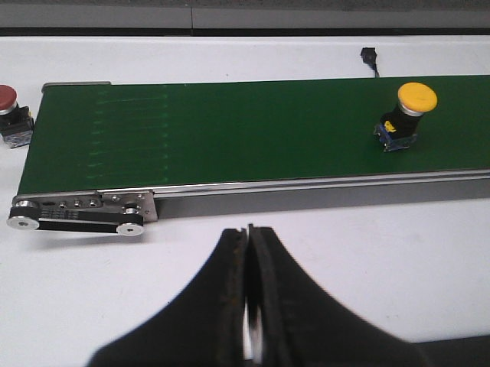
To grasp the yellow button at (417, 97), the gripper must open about 4 cm.
